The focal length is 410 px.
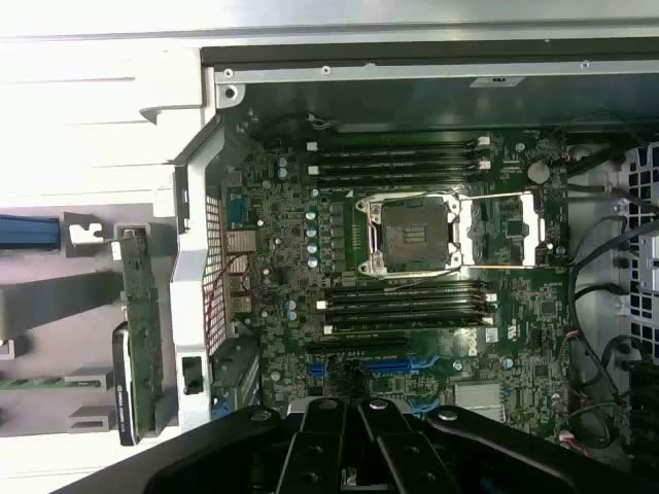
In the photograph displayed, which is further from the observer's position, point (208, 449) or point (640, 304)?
point (640, 304)

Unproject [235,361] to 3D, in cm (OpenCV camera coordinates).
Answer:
(-6.8, 8.1, 29.7)

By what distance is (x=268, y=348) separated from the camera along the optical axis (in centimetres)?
36.1

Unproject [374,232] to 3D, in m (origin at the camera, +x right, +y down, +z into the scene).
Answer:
(0.040, -0.017, 0.356)

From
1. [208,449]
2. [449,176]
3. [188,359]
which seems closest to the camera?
[208,449]

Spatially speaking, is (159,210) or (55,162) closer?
(159,210)

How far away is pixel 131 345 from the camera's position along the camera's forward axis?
0.293 m

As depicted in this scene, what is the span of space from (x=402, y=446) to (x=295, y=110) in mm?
235

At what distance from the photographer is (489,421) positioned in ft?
0.328

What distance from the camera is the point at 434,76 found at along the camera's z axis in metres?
0.210

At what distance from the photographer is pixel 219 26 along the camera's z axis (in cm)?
36.4

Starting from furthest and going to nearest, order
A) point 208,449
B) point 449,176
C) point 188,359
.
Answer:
point 449,176 > point 188,359 > point 208,449

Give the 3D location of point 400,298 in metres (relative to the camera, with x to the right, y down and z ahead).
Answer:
(0.063, 0.042, 0.361)

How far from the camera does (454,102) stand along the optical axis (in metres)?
0.283

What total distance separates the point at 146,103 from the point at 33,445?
360 mm

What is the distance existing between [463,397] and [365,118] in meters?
0.259

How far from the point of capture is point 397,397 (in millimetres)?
366

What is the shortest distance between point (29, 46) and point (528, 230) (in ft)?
1.519

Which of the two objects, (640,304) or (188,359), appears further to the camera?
(640,304)

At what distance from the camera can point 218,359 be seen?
0.287 meters

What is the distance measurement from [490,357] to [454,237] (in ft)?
0.380

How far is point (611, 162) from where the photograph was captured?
38.2cm

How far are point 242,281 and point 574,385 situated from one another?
0.318m
